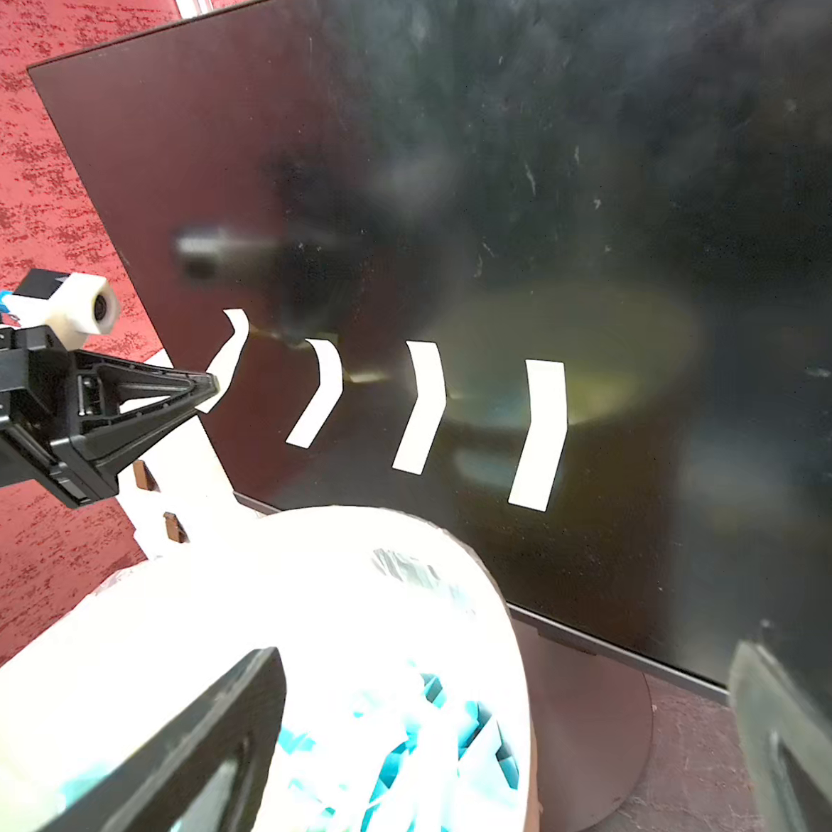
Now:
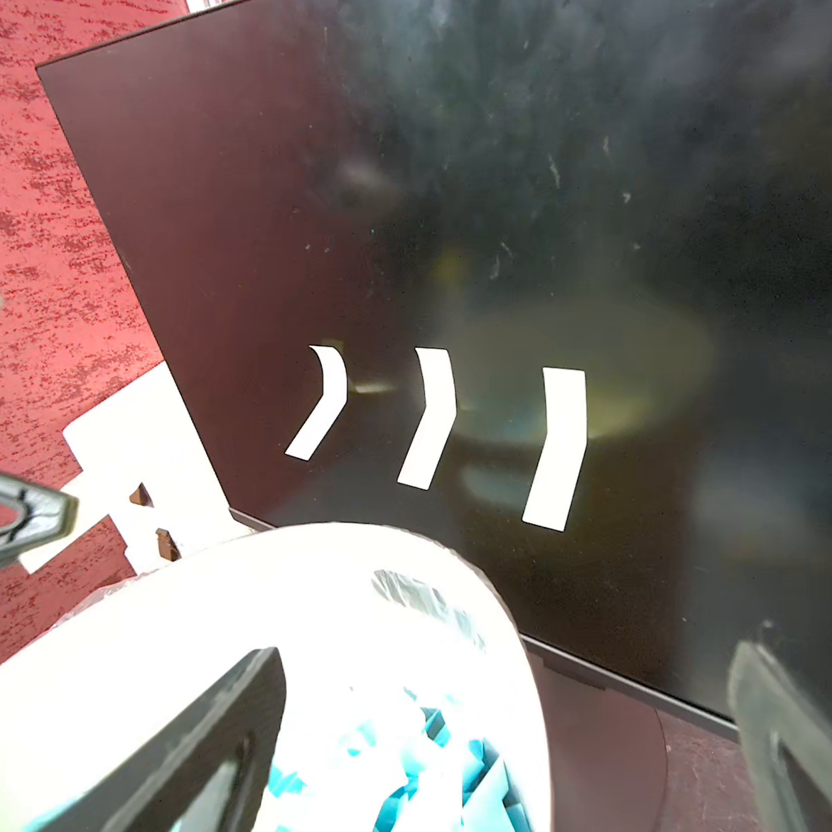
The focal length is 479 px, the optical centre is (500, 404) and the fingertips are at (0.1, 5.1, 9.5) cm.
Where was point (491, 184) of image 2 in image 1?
[471, 189]
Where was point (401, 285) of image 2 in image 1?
[391, 281]
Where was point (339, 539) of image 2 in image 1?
[339, 522]
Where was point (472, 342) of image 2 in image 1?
[460, 335]
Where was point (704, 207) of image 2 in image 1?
[667, 213]
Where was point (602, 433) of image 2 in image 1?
[582, 419]
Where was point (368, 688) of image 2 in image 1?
[369, 663]
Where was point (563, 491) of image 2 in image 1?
[545, 475]
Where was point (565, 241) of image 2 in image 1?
[543, 243]
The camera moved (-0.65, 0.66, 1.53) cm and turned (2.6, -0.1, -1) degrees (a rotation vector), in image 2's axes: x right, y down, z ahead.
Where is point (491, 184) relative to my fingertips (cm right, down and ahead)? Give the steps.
Same point in image 1: (471, 189)
Lens distortion: small
With the camera's turn undone = (471, 189) rotated by (-2.6, 0.1, 1) degrees = (476, 214)
Disparity in y = 214 - 184 = 30 px
Pixels from centre = 214 - 404 = -190 px
Depth = (focal length * move down - pixels from centre * move ahead) / disparity = (479 * 0.66 - (-190) * 1.53) / 30 = (316.14 - (-290.7)) / 30 = 606.84 / 30 = 20.2 cm
Right of the camera ≈ -0.4 cm
Down from the camera ≈ -8.6 cm
From the fingertips = (right, down, depth) - fingertips = (-0.4, -8.6, 20.2) - (0.1, 5.1, 9.5) = (-0.5, -13.7, 10.7) cm
Is that point where the fingertips would close? no
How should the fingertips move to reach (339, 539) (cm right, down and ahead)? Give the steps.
Same point in image 1: (339, 522)
Lens distortion: small
With the camera's turn undone = (339, 522) rotated by (-2.6, 0.1, 1) degrees = (336, 542)
Disparity in x = 336 - 339 = -3 px, too small to triangulate
Estimated depth ≈ 28.2 cm
Right of the camera ≈ -9.5 cm
Down from the camera ≈ 7.4 cm
From the fingertips = (right, down, depth) - fingertips = (-9.5, 7.4, 28.2) - (0.1, 5.1, 9.5) = (-9.6, 2.3, 18.7) cm
Is that point where the fingertips would close? no
